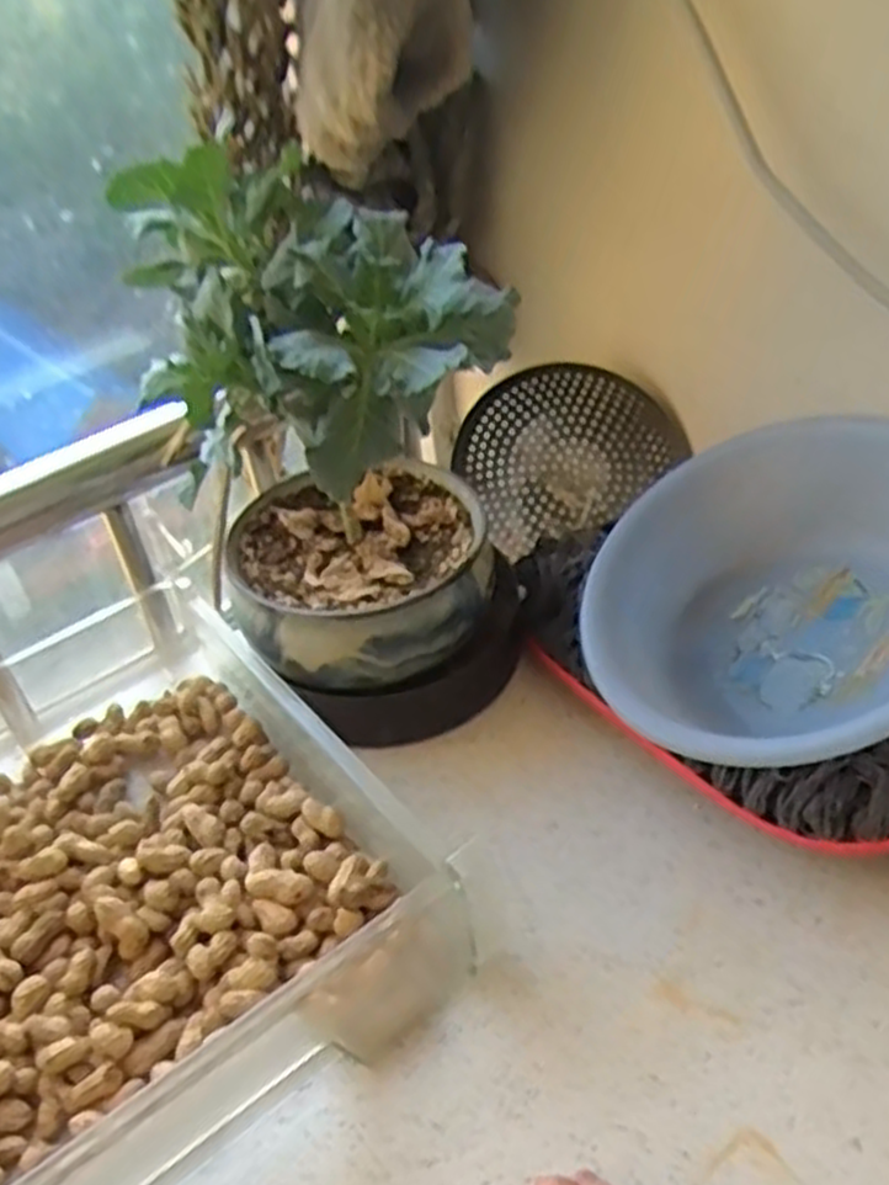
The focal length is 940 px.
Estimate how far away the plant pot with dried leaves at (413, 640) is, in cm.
71.8
